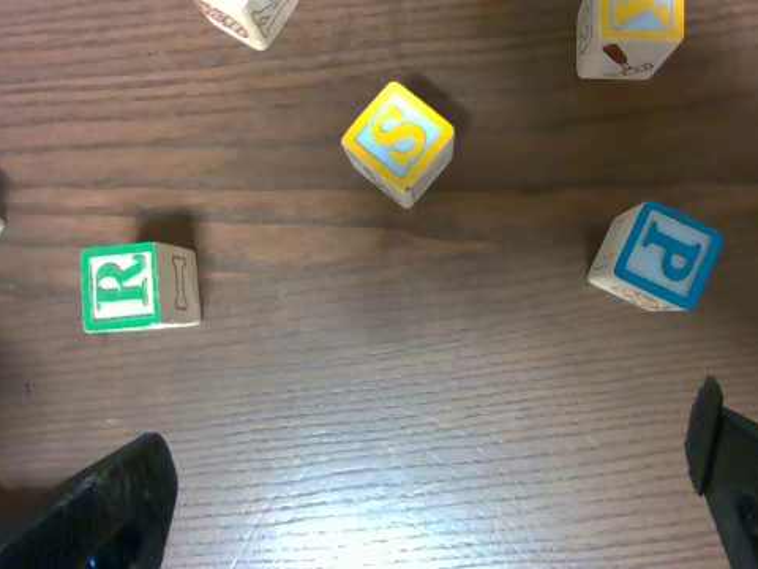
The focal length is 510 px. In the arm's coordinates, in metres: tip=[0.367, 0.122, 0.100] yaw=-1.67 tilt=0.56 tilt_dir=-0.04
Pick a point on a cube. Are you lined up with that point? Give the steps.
Cube: pixel (139, 277)
Spot straight below the gripper: (431, 406)
Gap right in the picture ≈ -0.102 m
Gap up in the picture ≈ 0.047 m
Picture right, in the arm's axes = (cos(yaw), sin(yaw)) = (cos(-1.67), sin(-1.67)) = (-0.099, -0.995)
Picture up, in the arm's axes = (-sin(yaw), cos(yaw)) = (0.995, -0.099)
Move = gap right × picture right + gap up × picture up = -0.102 × (-0.099, -0.995) + 0.047 × (0.995, -0.099) = (0.057, 0.097) m
Target = tip + move = (0.367, 0.122) + (0.057, 0.097) = (0.424, 0.219) m
Distance to move = √(0.057² + 0.097²) = 0.113 m
Lined up (within 0.02 m)? 0.113 ≥ 0.02, so no
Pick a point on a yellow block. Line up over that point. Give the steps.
Yellow block: pixel (638, 24)
Spot straight below the gripper: (431, 406)
Gap right in the picture ≈ 0.074 m
Gap up in the picture ≈ 0.138 m
Picture right, in the arm's axes = (cos(yaw), sin(yaw)) = (cos(-1.67), sin(-1.67)) = (-0.099, -0.995)
Picture up, in the arm's axes = (-sin(yaw), cos(yaw)) = (0.995, -0.099)
Move = gap right × picture right + gap up × picture up = 0.074 × (-0.099, -0.995) + 0.138 × (0.995, -0.099) = (0.130, -0.087) m
Target = tip + move = (0.367, 0.122) + (0.130, -0.087) = (0.497, 0.035) m
Distance to move = √(0.130² + (-0.087)²) = 0.156 m
Lined up already (within 0.02 m)? 0.156 ≥ 0.02, so no
